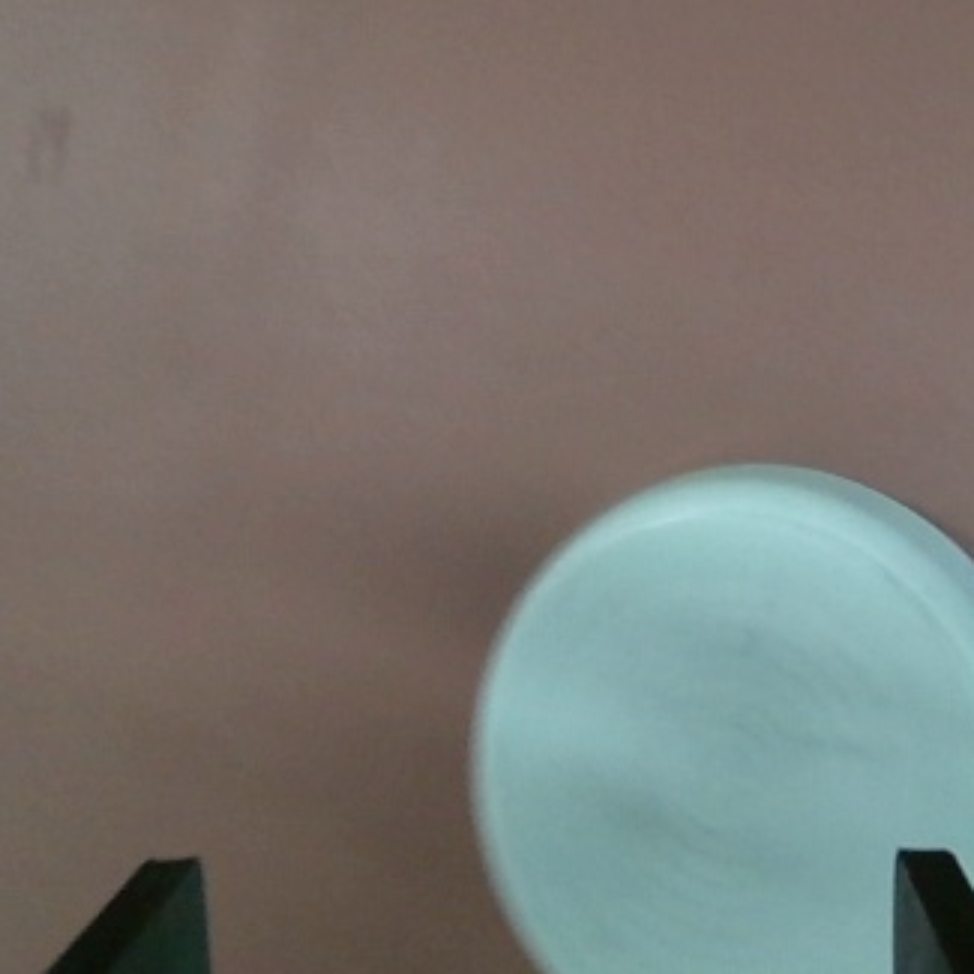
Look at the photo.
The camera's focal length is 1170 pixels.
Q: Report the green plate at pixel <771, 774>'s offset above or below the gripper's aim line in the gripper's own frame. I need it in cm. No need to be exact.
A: down 5 centimeters
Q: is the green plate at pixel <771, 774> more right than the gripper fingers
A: yes
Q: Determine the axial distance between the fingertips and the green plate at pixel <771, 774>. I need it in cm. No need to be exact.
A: 17 centimeters
